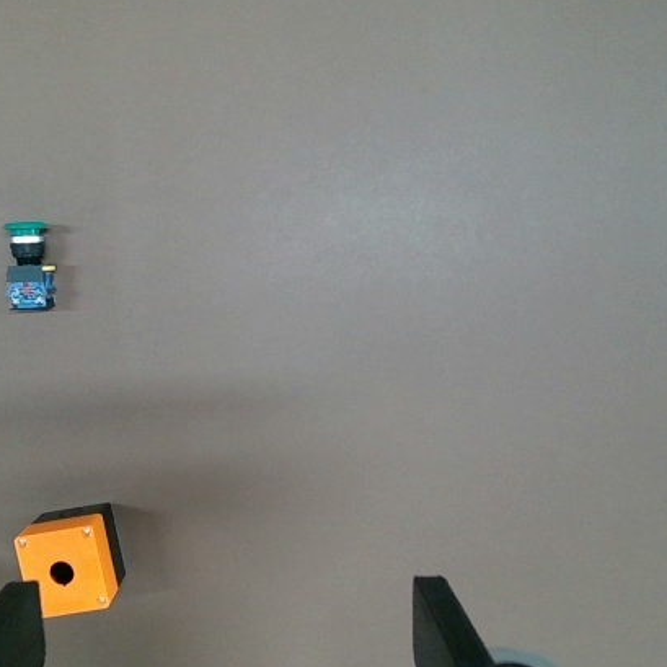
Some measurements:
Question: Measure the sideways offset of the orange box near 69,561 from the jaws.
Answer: left: 16.3 centimetres

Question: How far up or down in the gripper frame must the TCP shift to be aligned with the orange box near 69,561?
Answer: down: 16.4 centimetres

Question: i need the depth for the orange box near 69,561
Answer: 55.6 centimetres

